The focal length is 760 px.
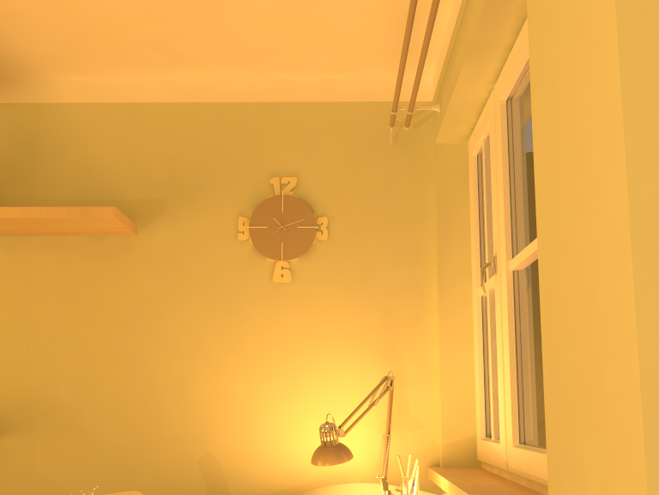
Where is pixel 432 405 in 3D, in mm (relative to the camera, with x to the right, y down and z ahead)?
(394, 605, 2901)

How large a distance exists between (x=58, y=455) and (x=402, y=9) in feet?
6.80

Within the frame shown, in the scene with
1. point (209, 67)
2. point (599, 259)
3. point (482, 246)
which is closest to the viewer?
point (599, 259)

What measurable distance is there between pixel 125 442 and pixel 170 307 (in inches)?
21.4

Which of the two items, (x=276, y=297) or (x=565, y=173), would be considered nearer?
(x=565, y=173)

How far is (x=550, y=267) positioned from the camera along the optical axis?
1365 mm

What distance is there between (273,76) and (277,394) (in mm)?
1294

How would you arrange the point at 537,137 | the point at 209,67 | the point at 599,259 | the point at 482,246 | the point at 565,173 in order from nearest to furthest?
the point at 599,259 < the point at 565,173 < the point at 537,137 < the point at 482,246 < the point at 209,67

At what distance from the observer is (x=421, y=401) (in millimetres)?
2905

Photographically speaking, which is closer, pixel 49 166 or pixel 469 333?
pixel 469 333

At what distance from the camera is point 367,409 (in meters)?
2.67

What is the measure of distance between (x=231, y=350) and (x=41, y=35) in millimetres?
1361

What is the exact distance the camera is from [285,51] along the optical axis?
294 cm

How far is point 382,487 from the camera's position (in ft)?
8.86

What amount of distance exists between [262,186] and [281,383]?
80 centimetres

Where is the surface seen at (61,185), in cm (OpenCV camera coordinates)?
(-109, -25, 311)

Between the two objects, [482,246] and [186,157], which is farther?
[186,157]

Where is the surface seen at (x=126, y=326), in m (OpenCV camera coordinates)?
(-0.80, 0.31, 2.98)

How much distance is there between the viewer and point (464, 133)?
2.96 meters

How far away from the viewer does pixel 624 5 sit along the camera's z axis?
1.06m

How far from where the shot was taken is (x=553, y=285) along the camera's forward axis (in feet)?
4.42

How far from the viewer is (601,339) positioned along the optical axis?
1.10 meters

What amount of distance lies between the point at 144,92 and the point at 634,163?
253 centimetres
